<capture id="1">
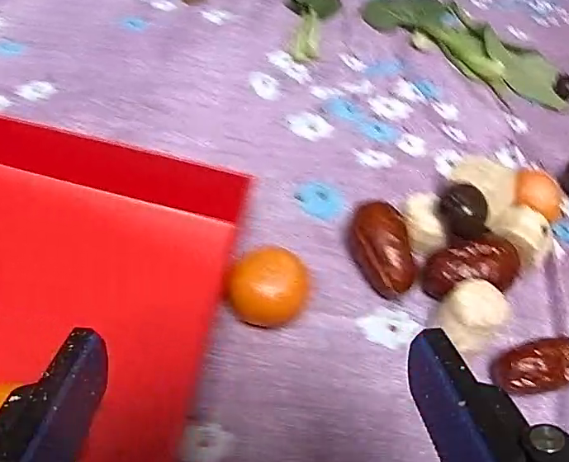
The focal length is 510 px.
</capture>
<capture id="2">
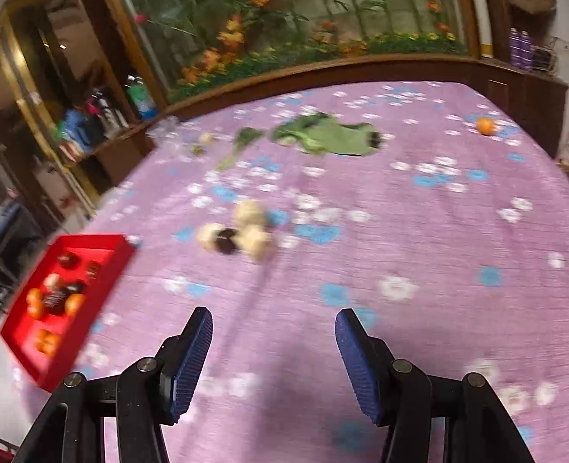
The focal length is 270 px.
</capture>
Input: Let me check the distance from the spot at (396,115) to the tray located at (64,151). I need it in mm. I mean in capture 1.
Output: 215
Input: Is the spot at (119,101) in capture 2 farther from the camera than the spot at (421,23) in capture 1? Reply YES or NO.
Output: YES
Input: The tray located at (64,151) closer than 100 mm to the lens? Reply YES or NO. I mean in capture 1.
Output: NO
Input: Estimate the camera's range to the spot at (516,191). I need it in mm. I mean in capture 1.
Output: 262
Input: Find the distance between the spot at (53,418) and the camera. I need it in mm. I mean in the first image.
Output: 81
